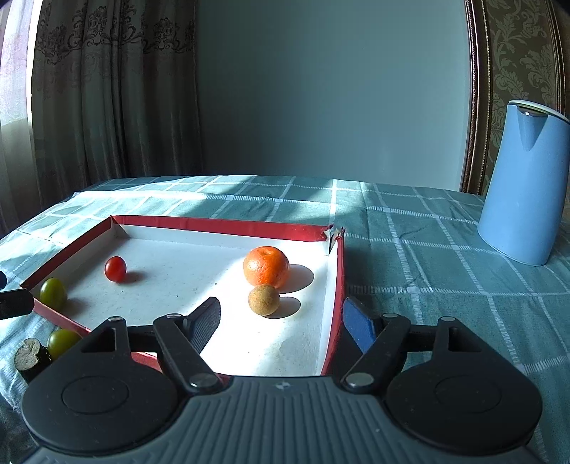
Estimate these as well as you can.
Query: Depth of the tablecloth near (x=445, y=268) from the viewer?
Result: 0.271 metres.
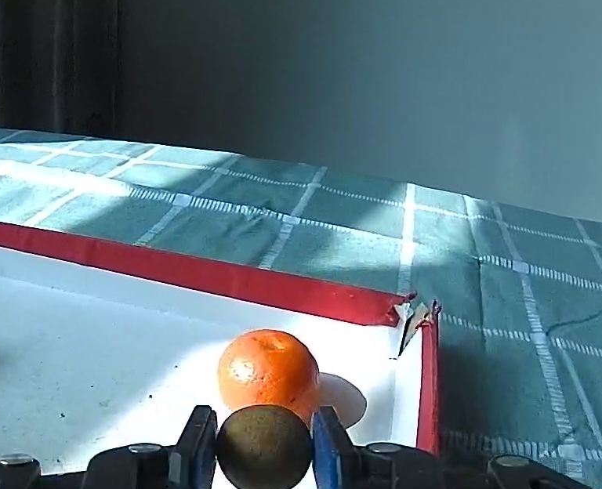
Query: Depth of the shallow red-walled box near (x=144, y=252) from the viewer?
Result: 0.311 metres.
